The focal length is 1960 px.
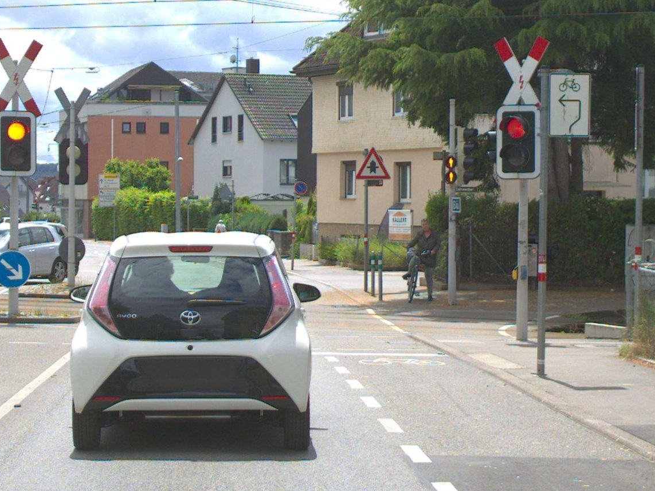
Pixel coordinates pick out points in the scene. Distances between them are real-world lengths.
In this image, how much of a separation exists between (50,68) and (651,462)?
1883 cm

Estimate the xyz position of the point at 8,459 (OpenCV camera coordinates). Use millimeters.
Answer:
(-2057, 1373, 12608)

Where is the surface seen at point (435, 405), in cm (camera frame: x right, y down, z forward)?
(93, 136, 1682)

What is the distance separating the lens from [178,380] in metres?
12.7

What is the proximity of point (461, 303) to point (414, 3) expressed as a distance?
20.8 feet

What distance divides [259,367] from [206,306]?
0.53 metres

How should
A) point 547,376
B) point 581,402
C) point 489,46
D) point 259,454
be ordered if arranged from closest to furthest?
1. point 259,454
2. point 581,402
3. point 547,376
4. point 489,46

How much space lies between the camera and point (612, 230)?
4132 centimetres

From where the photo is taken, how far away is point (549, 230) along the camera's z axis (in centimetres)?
4174

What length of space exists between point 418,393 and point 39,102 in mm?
14111

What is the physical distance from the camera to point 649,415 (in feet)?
52.6

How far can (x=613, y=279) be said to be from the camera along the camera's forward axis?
136ft

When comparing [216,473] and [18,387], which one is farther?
[18,387]

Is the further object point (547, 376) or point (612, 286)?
point (612, 286)

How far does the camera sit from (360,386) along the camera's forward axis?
1906 cm

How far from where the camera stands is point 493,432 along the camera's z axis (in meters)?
14.8

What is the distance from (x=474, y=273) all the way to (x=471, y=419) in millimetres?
22954

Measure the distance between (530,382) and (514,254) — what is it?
22.8m

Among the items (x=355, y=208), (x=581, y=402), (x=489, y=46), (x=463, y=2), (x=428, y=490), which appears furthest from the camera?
(x=355, y=208)

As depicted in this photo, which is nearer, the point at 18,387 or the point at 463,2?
the point at 18,387

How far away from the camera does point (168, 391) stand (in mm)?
12567

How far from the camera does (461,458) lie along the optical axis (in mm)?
13058

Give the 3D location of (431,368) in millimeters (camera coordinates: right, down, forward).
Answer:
(1149, 1349, 21714)
